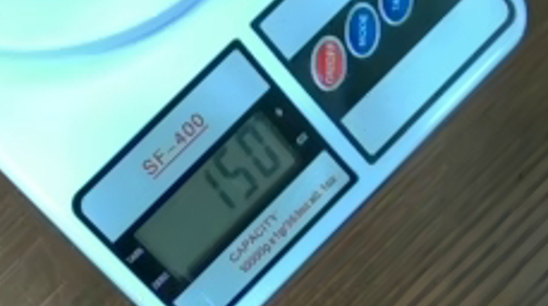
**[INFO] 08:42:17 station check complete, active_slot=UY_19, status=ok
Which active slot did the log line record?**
The log line recorded the active slot as UY_19.

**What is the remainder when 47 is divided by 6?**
The remainder is 5.

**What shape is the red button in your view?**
The red button is oval.

**Wider than 1.6 inches? I mean the display @ x=242, y=175.**
no

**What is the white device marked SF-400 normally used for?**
It is a scale, normally used for weighing things.

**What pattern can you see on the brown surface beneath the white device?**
It has a streaky wood-grain pattern.

